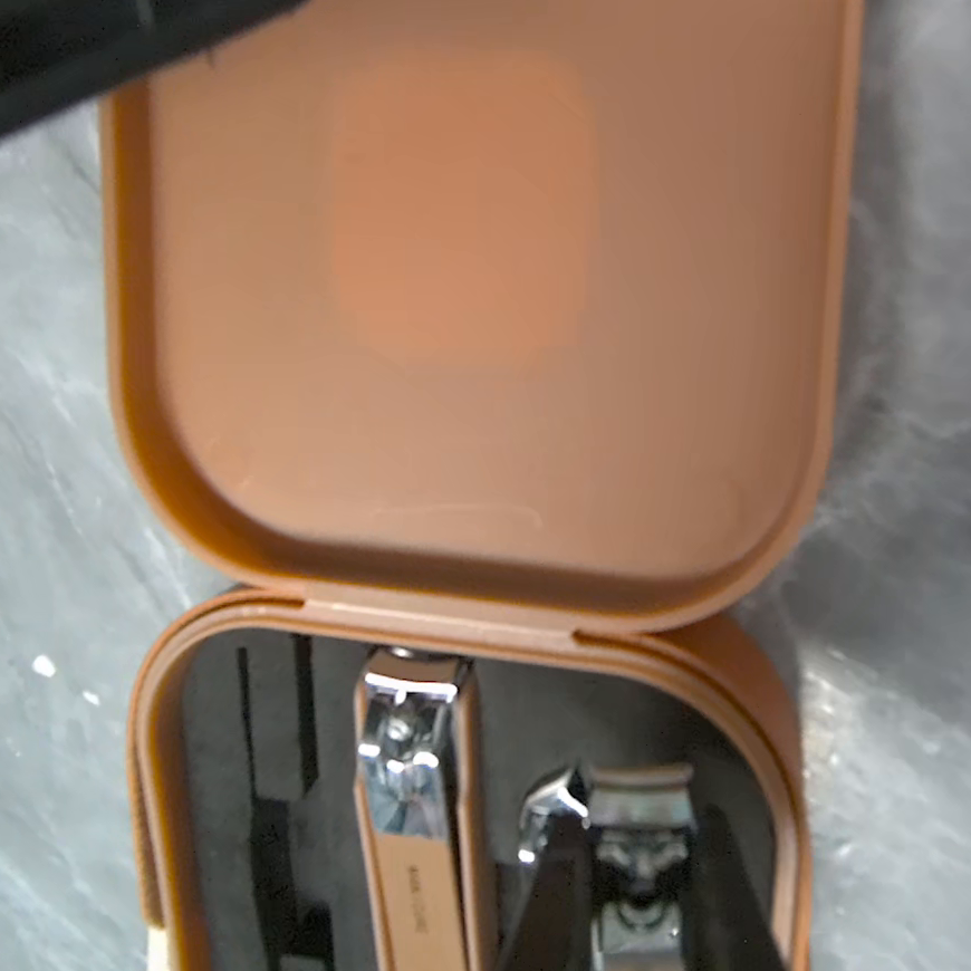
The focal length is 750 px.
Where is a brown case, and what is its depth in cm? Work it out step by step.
Position in the image: (476, 209)
Edges: (123, 443), (828, 443)
Apparent size = 828 - 123 = 705 px
Physical size ≈ 10.9 cm
Depth = focal length × physical size / apparent size = 750 × 10.9 / 705 = 11.6 cm
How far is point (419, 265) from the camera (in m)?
0.113
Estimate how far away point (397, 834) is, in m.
0.116
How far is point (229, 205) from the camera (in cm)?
11.7
